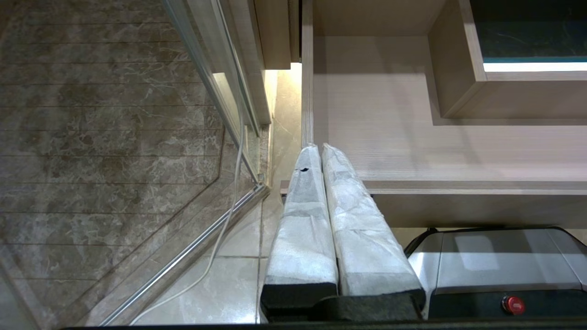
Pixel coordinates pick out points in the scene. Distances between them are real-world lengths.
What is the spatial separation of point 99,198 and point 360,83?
0.623m

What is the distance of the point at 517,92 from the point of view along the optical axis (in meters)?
0.422

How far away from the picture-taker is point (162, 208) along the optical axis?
26.36 inches

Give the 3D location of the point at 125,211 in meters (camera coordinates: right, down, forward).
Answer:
(-0.371, 0.096, 0.666)

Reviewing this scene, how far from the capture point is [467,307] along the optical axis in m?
0.407

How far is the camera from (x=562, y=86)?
411 millimetres

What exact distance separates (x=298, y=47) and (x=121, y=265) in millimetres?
572

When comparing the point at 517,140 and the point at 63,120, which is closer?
the point at 517,140

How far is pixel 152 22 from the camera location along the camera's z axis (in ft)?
2.829

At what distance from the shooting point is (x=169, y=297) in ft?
2.021

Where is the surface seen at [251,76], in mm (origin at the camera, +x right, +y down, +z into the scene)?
(-73, -172, 550)

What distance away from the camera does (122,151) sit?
0.722 m

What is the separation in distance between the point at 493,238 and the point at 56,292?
825 millimetres

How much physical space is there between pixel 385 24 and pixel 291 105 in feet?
1.050

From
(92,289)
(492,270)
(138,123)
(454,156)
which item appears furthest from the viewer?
(138,123)

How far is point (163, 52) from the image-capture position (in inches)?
32.58

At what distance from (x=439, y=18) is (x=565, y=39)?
0.284m

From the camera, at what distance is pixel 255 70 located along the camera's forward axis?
21.10 inches

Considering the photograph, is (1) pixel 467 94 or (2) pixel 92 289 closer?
(1) pixel 467 94

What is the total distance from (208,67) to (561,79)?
1.522ft

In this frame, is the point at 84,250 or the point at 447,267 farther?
the point at 84,250

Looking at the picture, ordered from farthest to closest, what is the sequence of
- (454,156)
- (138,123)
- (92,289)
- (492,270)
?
1. (138,123)
2. (92,289)
3. (454,156)
4. (492,270)

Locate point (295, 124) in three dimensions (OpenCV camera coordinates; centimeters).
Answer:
(1.2, -11.5, 76.1)
